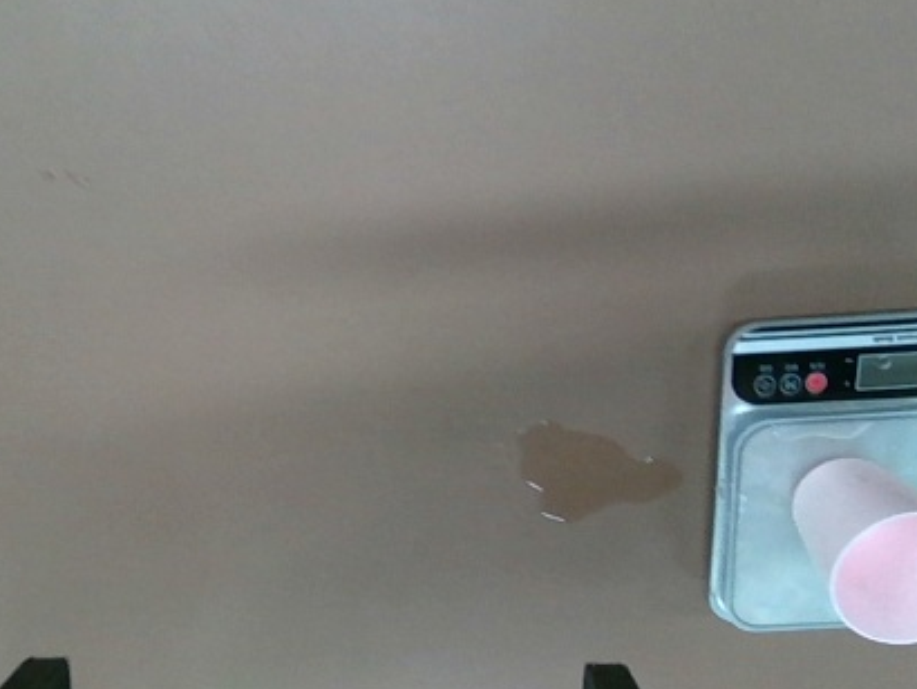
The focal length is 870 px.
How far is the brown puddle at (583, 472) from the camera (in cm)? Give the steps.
Actual span ≈ 9.7 cm
Endpoints: (522, 472), (678, 472)
Span in the image = 678 - 522 = 156 px
Distance from the camera = focal length · actual span / span in the image = 870 · 9.7 / 156 = 54.1 cm
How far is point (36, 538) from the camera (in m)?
0.570
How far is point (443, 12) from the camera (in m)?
0.451
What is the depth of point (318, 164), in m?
0.481
